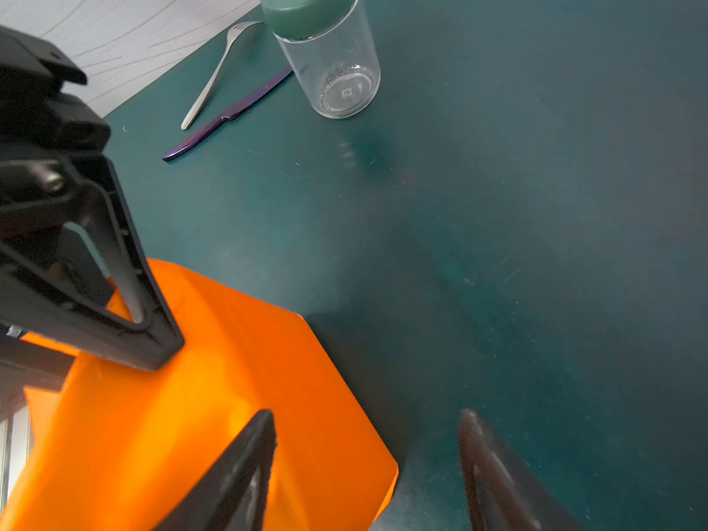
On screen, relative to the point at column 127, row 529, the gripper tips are higher.
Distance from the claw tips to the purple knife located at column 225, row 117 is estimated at 41.3 cm.
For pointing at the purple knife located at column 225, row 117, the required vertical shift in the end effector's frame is up.
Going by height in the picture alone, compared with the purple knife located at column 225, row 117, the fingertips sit lower.
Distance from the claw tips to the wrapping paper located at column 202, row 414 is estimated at 6.3 cm.
